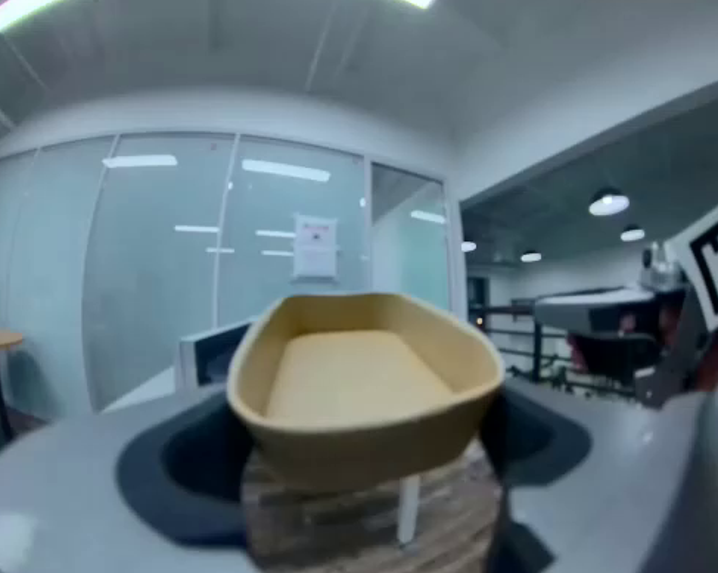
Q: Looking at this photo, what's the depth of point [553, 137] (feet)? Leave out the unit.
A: 3.8
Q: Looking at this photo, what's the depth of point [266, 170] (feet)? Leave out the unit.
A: 4.8
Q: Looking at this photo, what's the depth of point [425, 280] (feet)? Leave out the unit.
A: 6.6
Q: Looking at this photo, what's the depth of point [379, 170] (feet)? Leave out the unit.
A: 6.1
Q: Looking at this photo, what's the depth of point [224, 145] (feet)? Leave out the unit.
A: 4.4
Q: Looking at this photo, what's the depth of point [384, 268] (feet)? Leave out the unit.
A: 6.1
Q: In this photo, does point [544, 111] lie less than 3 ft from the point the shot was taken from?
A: No.
